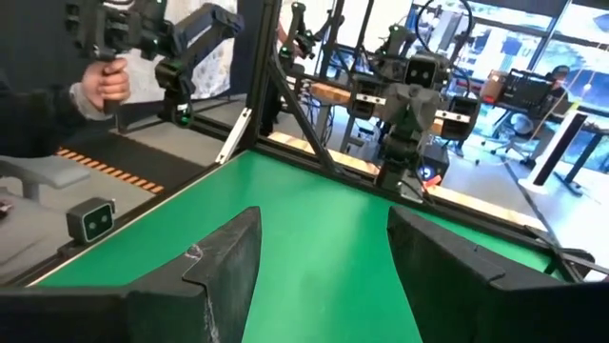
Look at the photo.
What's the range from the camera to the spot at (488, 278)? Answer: 60 millimetres
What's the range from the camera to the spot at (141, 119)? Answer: 3046 millimetres
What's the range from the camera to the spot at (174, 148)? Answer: 2733 millimetres
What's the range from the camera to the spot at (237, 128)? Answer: 742 millimetres
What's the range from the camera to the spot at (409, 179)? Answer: 718 millimetres
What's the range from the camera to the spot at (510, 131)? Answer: 3388 millimetres
